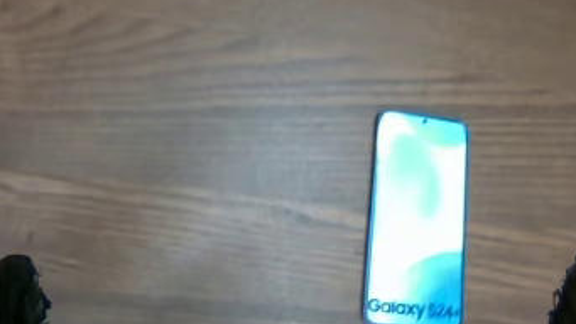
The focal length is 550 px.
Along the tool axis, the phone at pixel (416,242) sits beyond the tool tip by 24.9 cm.
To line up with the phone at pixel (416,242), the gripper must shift right.
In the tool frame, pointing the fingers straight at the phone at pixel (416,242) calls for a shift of 7.9 cm right and 20.8 cm down.
